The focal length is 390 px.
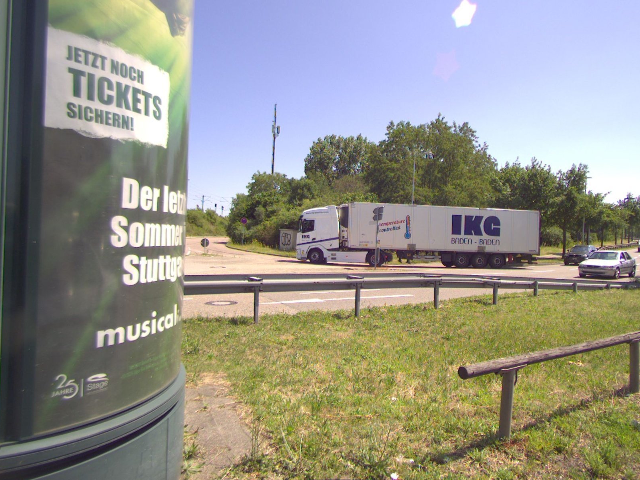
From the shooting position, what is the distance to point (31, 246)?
1494mm

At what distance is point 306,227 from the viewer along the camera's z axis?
26.5m

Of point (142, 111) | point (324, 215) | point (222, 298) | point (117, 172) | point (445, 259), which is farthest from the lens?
point (445, 259)

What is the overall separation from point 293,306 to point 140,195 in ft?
23.4

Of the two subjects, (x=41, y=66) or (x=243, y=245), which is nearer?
(x=41, y=66)

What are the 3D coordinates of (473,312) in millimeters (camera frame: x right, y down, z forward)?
(3177, 1432, 7920)

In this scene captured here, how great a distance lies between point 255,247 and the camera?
36301mm

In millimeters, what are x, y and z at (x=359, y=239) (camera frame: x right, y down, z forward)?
(2611, -21, 25366)

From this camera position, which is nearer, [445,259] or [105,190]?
[105,190]

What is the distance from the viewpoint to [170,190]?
2.15m

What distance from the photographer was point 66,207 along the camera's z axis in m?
1.57

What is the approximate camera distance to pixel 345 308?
26.9 ft

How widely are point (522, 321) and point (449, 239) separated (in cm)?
1974

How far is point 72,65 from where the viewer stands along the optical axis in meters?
1.60

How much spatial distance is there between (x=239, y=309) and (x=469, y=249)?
70.5 feet

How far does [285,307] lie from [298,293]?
96.6 inches

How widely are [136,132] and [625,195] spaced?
274 ft

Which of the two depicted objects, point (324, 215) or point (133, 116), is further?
point (324, 215)

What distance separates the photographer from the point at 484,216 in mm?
26324

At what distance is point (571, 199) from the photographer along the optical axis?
36.7m

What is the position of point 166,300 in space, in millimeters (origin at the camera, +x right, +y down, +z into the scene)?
(-3616, 1381, 9561)

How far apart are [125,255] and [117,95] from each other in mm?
661

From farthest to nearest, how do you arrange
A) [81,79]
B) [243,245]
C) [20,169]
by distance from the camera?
[243,245], [81,79], [20,169]
